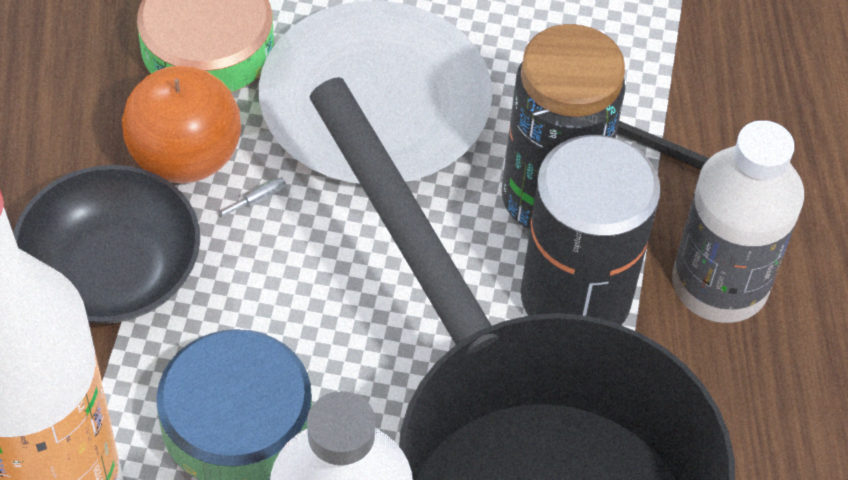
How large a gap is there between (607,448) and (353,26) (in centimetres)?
33.1

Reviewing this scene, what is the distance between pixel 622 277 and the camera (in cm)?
100.6

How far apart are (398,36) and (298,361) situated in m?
0.261

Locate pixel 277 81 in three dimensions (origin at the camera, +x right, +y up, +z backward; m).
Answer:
(-0.092, 0.100, -1.142)

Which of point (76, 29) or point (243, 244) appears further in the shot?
point (76, 29)

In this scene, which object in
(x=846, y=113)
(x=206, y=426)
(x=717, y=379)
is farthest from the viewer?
(x=846, y=113)

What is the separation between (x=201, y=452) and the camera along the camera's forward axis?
3.201 feet

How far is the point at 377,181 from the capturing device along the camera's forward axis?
982 mm

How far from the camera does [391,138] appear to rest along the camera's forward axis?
1133 millimetres

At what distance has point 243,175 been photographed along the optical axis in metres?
1.118

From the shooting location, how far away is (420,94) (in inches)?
45.38

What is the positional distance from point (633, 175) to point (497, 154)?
0.170m

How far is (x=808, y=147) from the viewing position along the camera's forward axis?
1.147 meters

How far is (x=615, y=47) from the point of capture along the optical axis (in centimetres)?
101.2

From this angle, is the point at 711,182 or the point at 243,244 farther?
the point at 243,244

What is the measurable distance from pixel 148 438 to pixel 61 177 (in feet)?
0.562

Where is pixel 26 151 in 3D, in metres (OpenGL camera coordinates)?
(-0.245, 0.055, -1.122)
